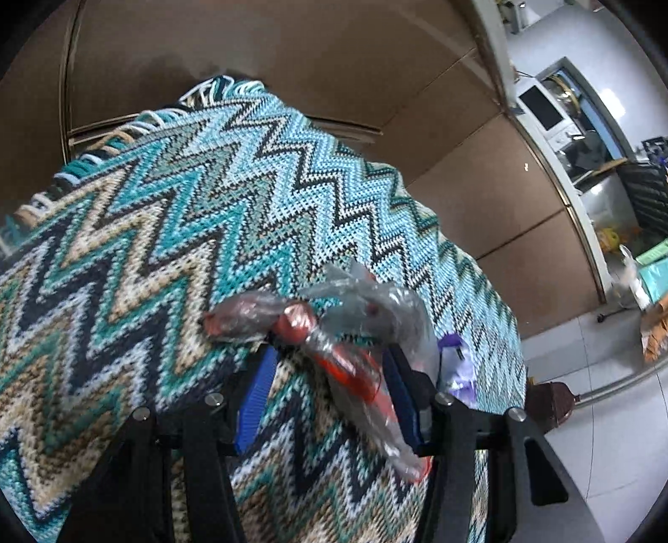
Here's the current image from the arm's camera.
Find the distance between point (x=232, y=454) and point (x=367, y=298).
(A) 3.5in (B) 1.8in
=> (A)
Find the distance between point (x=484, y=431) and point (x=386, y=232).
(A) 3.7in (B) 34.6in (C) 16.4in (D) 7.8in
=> (D)
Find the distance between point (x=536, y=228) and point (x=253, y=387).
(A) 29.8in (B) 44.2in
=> (B)
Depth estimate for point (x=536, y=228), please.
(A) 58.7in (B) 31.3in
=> (B)
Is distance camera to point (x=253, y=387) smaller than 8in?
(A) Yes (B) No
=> (A)
